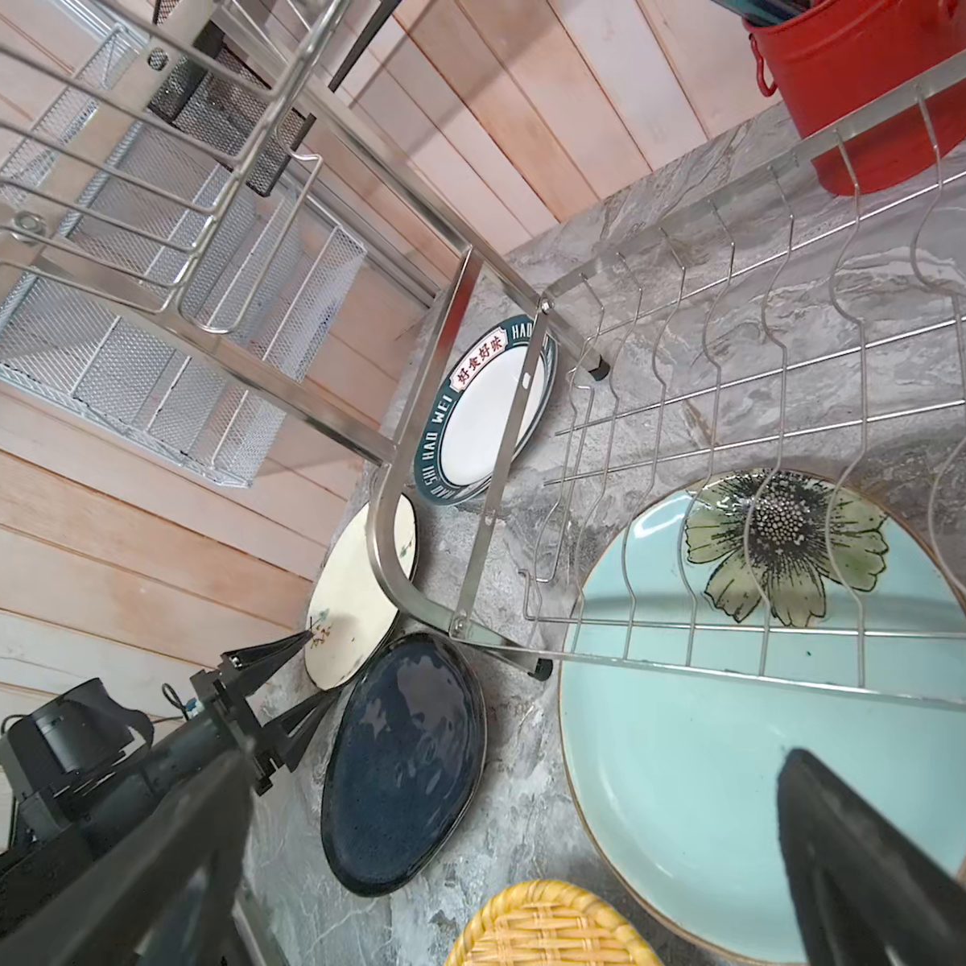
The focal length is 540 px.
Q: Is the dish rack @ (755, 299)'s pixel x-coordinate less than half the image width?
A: no
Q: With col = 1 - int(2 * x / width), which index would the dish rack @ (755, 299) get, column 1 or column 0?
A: column 0
